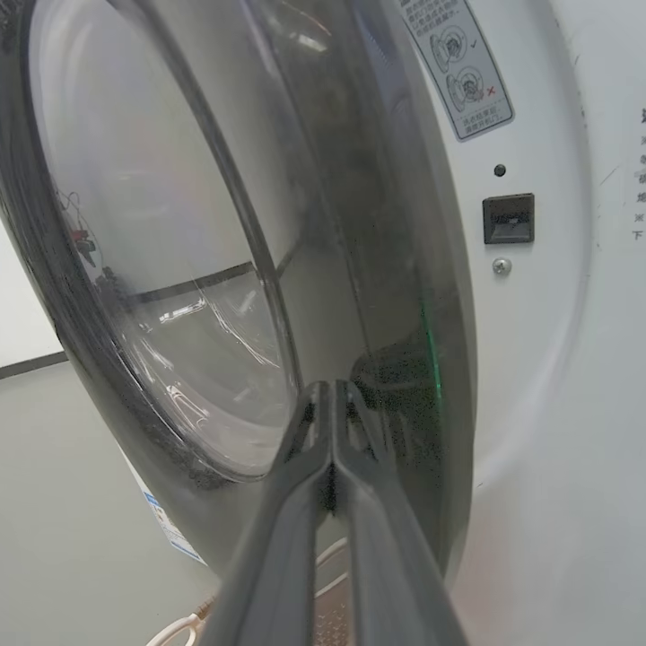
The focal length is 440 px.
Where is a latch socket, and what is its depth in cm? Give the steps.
Pixel: (509, 218)
Edge pixels: (483, 219), (533, 218)
Apparent span = √((533 − 483)² + (219 − 218)²) = 50 px
Actual span ≈ 2.2 cm
Depth = focal length × actual span ÷ apparent span = 440 × 2.2 ÷ 50 = 19.4 cm
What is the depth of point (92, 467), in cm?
97.1
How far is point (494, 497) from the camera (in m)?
0.27
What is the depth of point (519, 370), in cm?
23.9
